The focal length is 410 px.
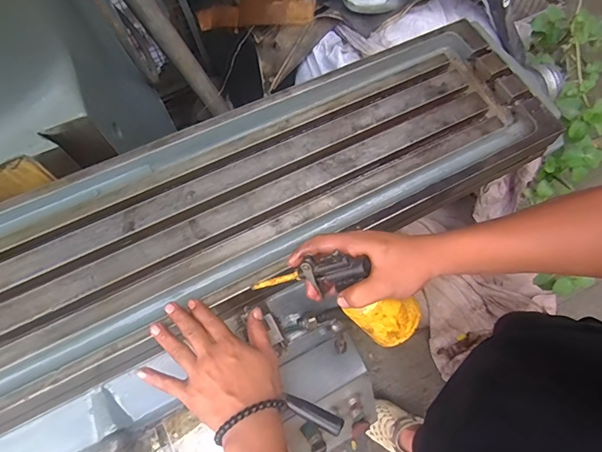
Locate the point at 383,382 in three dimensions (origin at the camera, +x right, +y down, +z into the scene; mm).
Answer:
(270, 506, 1320)

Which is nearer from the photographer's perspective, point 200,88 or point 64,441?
point 64,441

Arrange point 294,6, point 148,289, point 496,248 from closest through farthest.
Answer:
point 496,248 < point 148,289 < point 294,6

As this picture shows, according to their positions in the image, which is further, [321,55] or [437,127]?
[321,55]

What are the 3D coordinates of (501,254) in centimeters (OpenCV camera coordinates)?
(18.6, 2.6, 37.0)

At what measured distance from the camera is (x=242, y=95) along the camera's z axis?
153.1cm

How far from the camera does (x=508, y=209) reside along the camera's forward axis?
3.656ft

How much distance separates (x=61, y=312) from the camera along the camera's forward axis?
0.50 m

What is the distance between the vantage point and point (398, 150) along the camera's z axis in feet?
1.91

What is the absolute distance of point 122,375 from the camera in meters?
0.55

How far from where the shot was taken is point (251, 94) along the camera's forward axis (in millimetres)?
1521

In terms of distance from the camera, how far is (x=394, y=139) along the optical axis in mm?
579

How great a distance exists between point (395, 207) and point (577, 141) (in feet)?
2.13

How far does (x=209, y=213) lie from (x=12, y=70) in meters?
0.34

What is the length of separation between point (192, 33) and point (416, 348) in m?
1.48

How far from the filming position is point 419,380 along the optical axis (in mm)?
1312

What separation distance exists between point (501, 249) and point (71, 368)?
1.534 ft

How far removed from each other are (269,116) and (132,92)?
0.42 metres

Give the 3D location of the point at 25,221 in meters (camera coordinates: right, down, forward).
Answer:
(-0.346, -0.005, 0.547)

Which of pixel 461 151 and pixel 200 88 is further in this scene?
pixel 200 88

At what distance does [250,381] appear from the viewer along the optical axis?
1.364 ft

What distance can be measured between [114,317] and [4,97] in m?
0.35

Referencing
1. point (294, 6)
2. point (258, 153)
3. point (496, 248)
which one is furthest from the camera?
point (294, 6)
